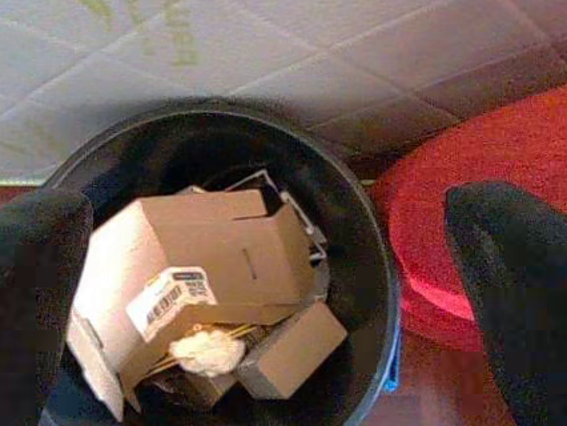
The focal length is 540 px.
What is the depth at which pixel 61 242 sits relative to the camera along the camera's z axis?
84 mm

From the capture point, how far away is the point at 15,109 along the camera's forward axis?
40.9cm

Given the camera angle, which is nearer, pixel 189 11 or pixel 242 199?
pixel 189 11

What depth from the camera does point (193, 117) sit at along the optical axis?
0.420m

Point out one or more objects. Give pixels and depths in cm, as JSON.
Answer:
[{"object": "crumpled white scrap", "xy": [208, 352], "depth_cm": 54.6}, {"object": "smaller box", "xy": [289, 352], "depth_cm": 47.8}, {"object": "white barcode label", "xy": [172, 300], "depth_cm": 54.8}, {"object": "black bin", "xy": [354, 221], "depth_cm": 43.7}]

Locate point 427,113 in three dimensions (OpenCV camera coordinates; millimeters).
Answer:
(125, -87, 471)

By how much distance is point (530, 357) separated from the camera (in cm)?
8.2

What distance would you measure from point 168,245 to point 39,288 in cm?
45.9

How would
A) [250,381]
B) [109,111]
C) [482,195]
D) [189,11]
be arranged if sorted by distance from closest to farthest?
[482,195]
[189,11]
[109,111]
[250,381]

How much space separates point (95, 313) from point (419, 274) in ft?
0.944

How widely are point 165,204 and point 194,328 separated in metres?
0.144

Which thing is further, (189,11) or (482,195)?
(189,11)

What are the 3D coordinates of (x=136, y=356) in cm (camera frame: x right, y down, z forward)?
(-14.6, 14.0, 52.3)

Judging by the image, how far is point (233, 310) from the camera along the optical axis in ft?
1.802

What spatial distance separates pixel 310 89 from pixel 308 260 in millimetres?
182

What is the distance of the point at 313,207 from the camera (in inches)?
19.63

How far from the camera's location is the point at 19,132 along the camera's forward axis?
18.38 inches

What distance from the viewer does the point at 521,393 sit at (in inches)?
3.34
